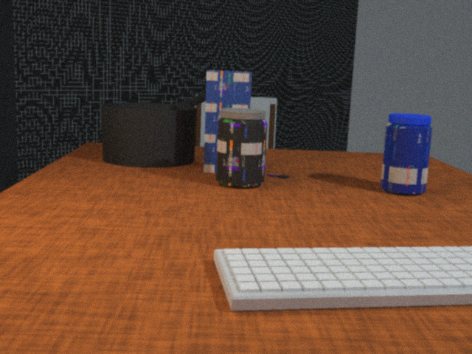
Operator: Tell me the distance from the viewpoint to the pot at pixel (150, 133).
A) 113 centimeters
B) 248 centimeters
Robot: A
Operator: Report the depth value at the keyboard at pixel (344, 277).
A) 100 centimeters
B) 53 centimeters
Robot: B
Operator: Tell me how far into the scene the surface at (226, 123) sits, measured from the camera.
A) 52 centimeters
B) 96 centimeters
C) 178 centimeters
Robot: B
